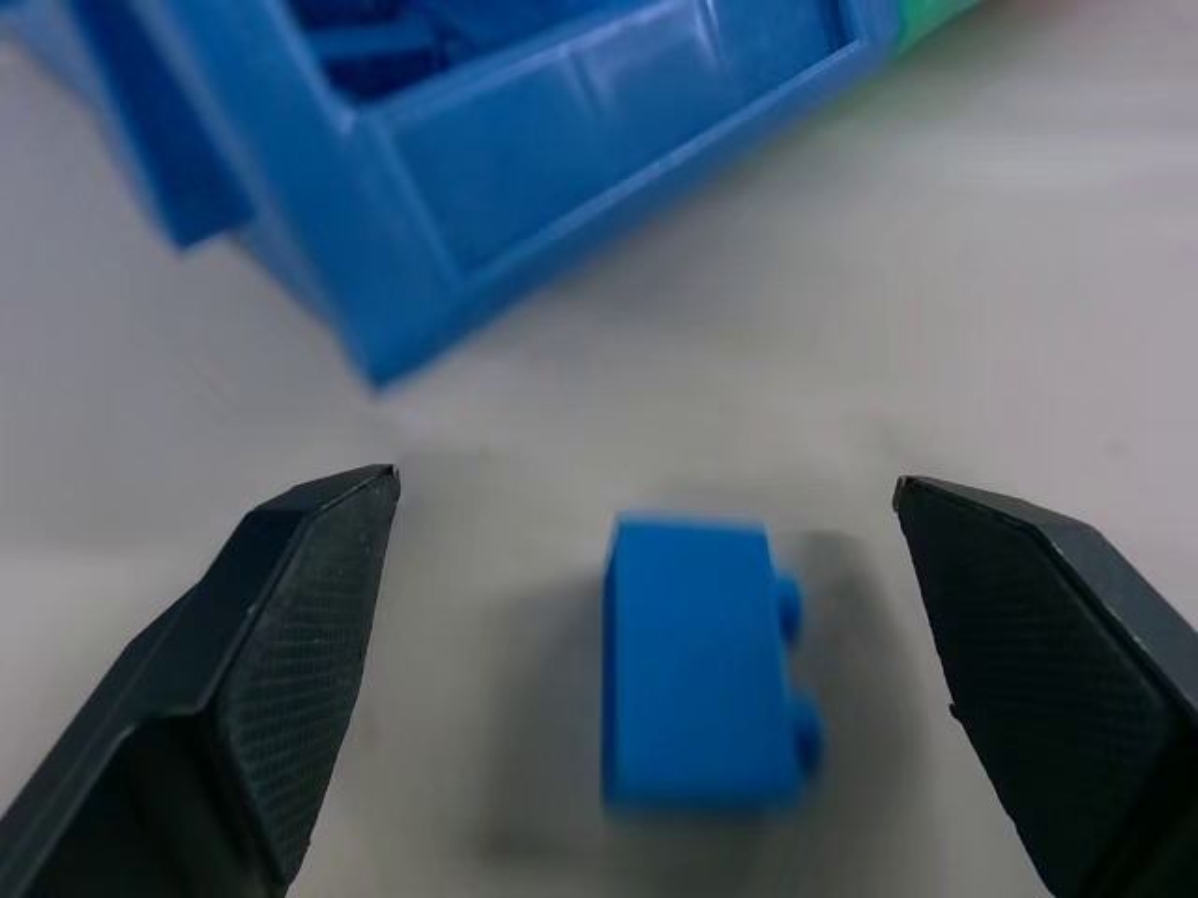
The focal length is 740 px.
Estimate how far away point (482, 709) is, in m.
0.095
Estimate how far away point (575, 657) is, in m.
0.100
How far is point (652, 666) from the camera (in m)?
0.083
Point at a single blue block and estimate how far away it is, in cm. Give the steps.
Location: (697, 665)
Edges: (712, 522), (712, 811)
Apparent size = 811 - 522 = 289 px
Real size ≈ 3.3 cm
Depth = focal length · real size / apparent size = 740 · 3.3 / 289 = 8.4 cm
